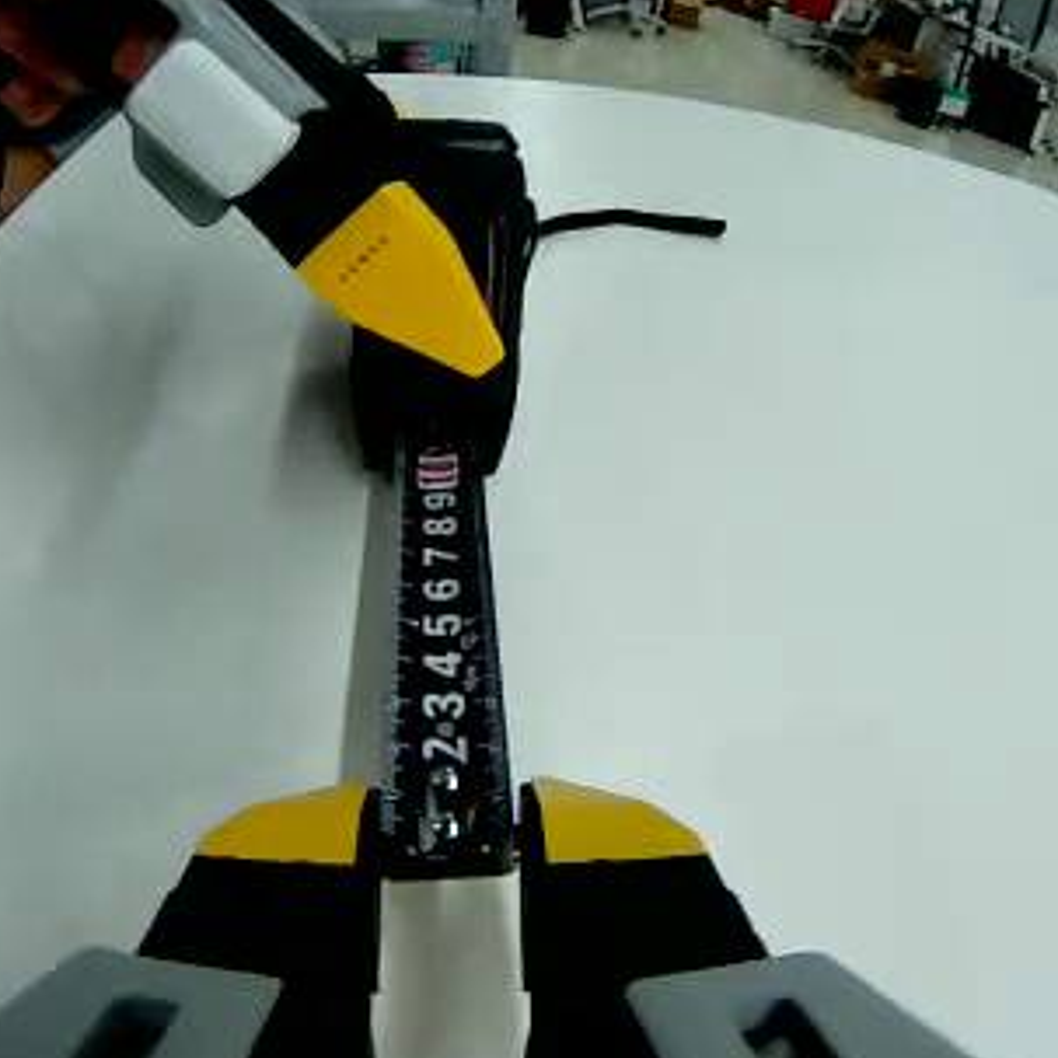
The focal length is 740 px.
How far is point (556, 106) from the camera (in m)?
0.47
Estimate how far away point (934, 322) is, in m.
0.31
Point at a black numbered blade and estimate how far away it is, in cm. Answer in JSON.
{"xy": [452, 797], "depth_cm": 11.3}
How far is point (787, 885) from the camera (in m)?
0.13
